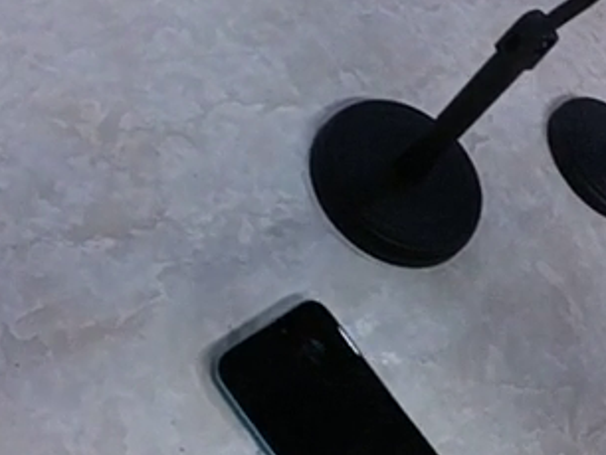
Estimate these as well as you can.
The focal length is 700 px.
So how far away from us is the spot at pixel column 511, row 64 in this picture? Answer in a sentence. Seen from the camera, the spot at pixel column 511, row 64 lies at a depth of 32.2 cm.
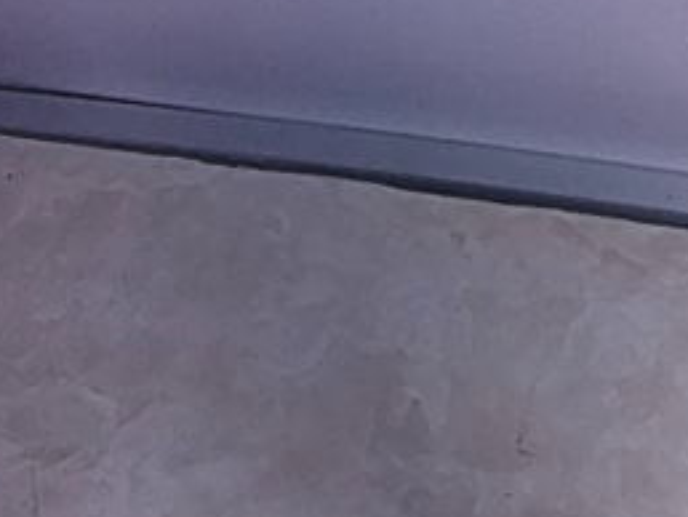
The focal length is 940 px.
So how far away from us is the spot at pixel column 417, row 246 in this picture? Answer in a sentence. Seen from the camera, the spot at pixel column 417, row 246 lies at a depth of 34.2 cm.
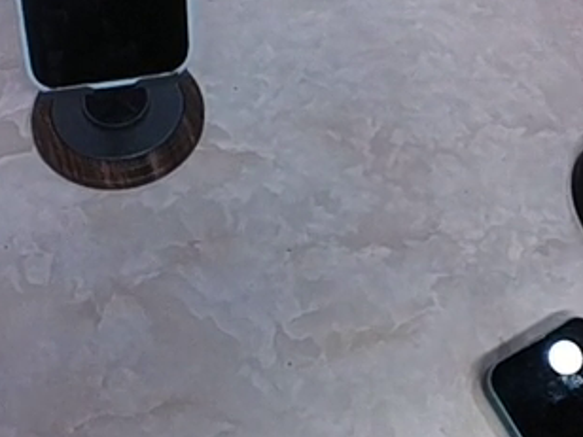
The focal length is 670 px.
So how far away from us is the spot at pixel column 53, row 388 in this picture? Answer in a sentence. Seen from the camera, the spot at pixel column 53, row 388 lies at a depth of 27.4 cm.
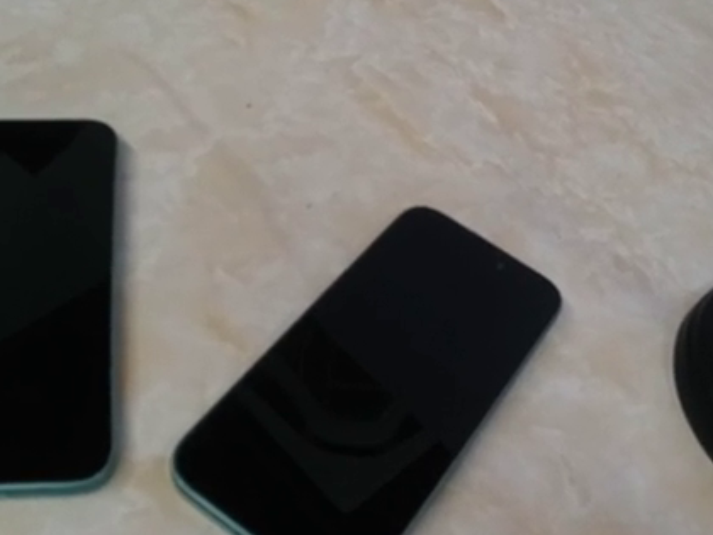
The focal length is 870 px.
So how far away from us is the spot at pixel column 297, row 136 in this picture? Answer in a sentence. Seen from the camera, the spot at pixel column 297, row 136 lies at a depth of 35.5 cm.
